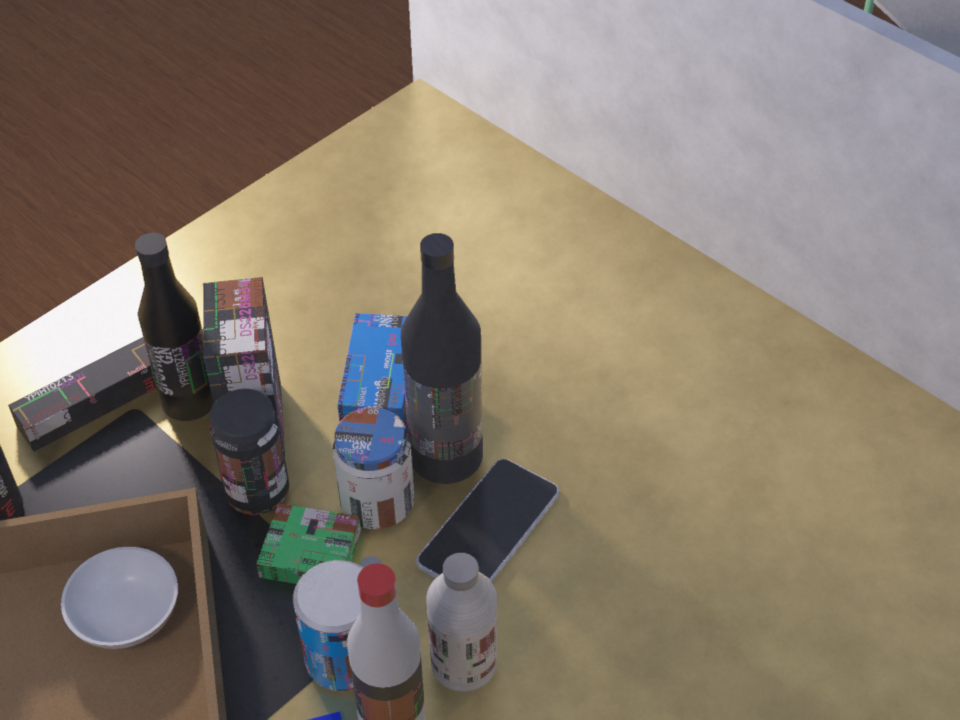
For my depth test, please say which of point (x=653, y=191) and the bottle near (x=462, y=625) is the farther object.
point (x=653, y=191)
Does point (x=431, y=334) appear deeper in the image than point (x=78, y=193)? Answer yes or no.
no
Measure the straight-line distance from the bottle near (x=462, y=625) to the box near (x=240, y=341). Report lengths in centimeters. A rough figure will do. Write numbers in words.
thirty-six centimetres
how far apart point (x=621, y=505) and point (x=146, y=609)
Report lengths in centimeters. A rough figure will do. Write numbers in words.
forty-seven centimetres
